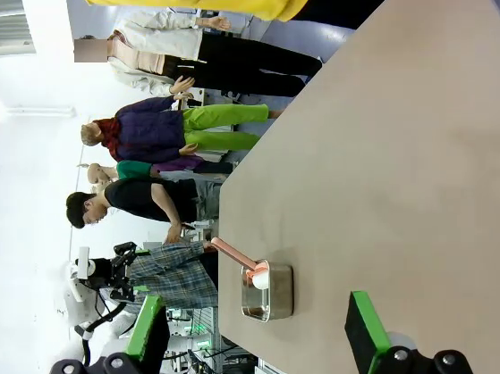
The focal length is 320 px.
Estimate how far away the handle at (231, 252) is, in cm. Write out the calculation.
Actual size ≈ 10.7 cm
Edges: (212, 239), (254, 267)
Size in pixels = √((254 - 212)² + (267 - 239)²) = 50 px
Depth = focal length · actual size / size in pixels = 320 · 10.7 / 50 = 68.5 cm
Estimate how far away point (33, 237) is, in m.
4.146
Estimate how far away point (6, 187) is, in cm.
404.5
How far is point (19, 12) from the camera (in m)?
3.109
